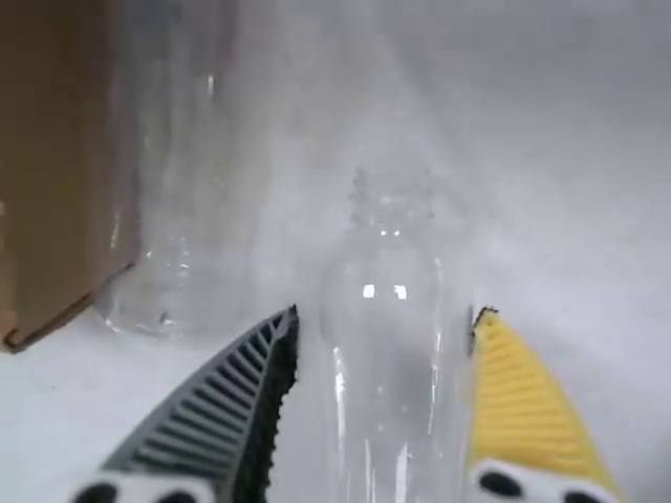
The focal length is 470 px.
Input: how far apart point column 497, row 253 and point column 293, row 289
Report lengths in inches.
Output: 2.7
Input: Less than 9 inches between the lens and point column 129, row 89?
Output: Yes.
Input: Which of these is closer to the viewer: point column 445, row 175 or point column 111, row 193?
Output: point column 445, row 175
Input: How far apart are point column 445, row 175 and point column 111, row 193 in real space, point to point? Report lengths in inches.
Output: 4.4
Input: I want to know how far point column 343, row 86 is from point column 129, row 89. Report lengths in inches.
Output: 2.7
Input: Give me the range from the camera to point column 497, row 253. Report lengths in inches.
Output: 5.7
